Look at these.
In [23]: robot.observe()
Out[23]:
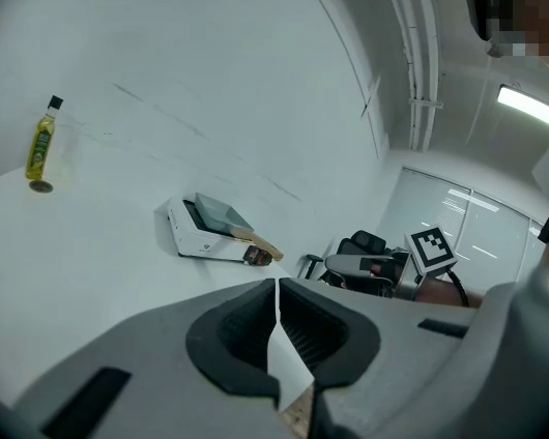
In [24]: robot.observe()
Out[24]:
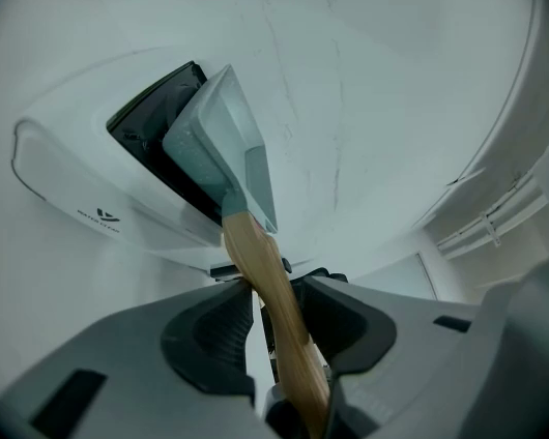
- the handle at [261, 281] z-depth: 9.4 centimeters
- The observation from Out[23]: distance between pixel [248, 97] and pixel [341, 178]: 103.2 centimeters
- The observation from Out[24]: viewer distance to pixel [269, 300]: 9.2 centimeters
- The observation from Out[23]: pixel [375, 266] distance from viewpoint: 20.6 centimeters
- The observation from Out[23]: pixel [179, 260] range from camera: 34.9 centimeters
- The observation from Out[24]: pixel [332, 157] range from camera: 40.6 centimeters
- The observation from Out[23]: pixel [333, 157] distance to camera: 106.1 centimeters
